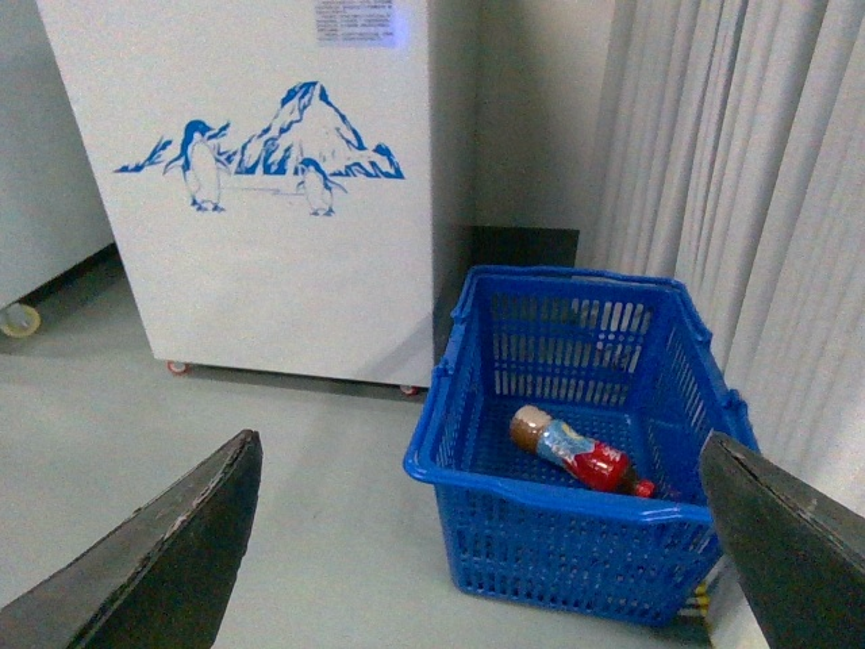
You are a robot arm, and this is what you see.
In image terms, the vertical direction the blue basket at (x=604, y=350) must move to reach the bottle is down.
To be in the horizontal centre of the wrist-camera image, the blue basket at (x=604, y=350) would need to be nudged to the left.
